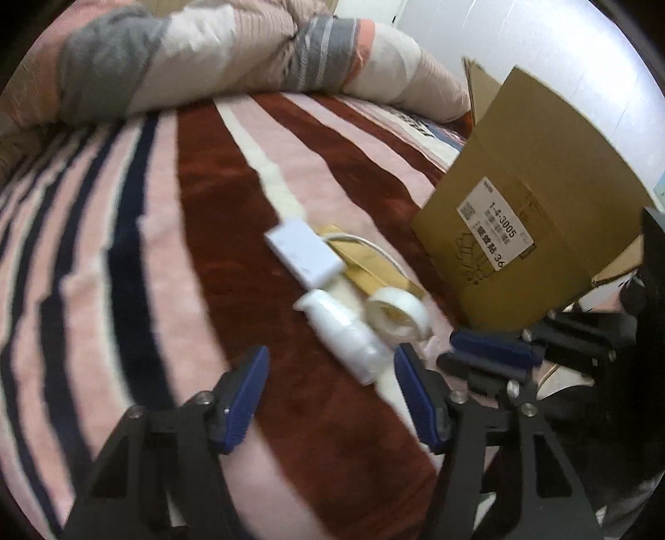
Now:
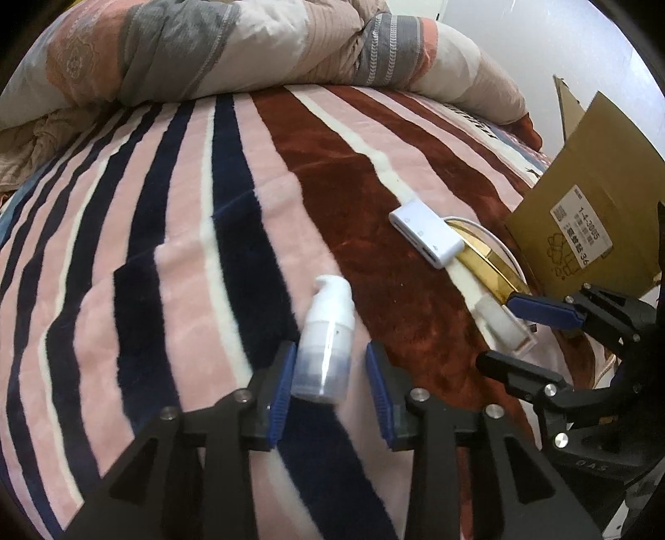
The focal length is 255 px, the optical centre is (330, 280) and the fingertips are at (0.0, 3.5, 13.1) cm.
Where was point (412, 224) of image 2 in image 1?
[285, 247]
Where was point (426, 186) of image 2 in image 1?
[317, 196]
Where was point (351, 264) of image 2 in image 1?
[215, 286]
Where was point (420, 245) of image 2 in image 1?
[291, 266]
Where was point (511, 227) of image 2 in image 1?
[417, 229]
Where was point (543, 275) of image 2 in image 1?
[454, 281]
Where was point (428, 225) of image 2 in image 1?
[302, 246]
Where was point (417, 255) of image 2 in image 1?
[287, 275]
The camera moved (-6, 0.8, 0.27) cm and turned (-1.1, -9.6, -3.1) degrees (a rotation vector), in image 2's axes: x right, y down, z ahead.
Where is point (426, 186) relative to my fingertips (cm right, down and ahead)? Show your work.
In image 1: (317, 196)
Lens distortion: too large to triangulate
Depth ≈ 21.6 cm
Right of the camera ≈ 8.9 cm
Down from the camera ≈ -8.8 cm
Offset = (right, down, depth) − fingertips = (8.9, -8.8, 21.6) − (0.0, 3.5, 13.1) = (8.9, -12.3, 8.5) cm
Between the fingers? no
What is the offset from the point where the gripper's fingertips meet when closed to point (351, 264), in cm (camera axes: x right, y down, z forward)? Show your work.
In image 1: (215, 286)
Lens distortion: too large to triangulate
Depth ≈ 15.2 cm
Right of the camera = (x − centre x) × depth ÷ focal length = (351 − 330) × 15.2 ÷ 255 = 1.3 cm
Down from the camera = (y − centre y) × depth ÷ focal length = (264 − 280) × 15.2 ÷ 255 = -1.0 cm
Offset = (right, down, depth) − fingertips = (1.3, -1.0, 15.2) − (0.0, 3.5, 13.1) = (1.3, -4.5, 2.1) cm
Between the fingers? no
